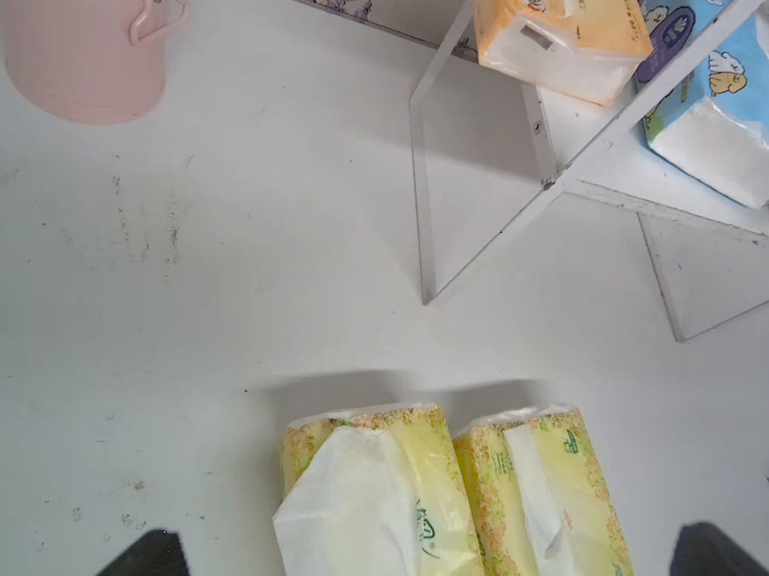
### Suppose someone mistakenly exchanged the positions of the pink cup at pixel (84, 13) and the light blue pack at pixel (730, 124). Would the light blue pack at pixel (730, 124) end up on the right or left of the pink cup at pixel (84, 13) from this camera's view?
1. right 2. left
2.

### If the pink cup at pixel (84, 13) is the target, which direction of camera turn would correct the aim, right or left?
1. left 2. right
1.

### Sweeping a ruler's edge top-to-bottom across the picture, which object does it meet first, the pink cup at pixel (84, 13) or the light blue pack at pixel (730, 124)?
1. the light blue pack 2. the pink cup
2.

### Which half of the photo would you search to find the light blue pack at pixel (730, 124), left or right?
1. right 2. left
1.

